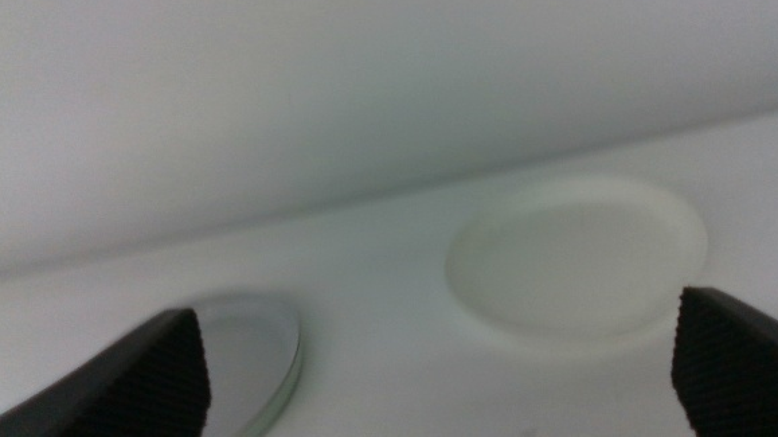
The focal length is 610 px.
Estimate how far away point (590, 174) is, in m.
0.540
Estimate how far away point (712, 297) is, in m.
0.109
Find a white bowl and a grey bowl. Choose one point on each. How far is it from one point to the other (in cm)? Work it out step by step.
White bowl: pixel (578, 265), depth ≈ 45.6 cm
Grey bowl: pixel (247, 347), depth ≈ 45.3 cm
Offset across the image ≈ 25.4 cm
Depth offset = 45.6 - 45.3 = 0.3 cm
Total distance = √(offset across the image² + depth offset²) = √(25.4² + 0.3²) = 25.4 cm
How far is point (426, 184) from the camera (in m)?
0.646
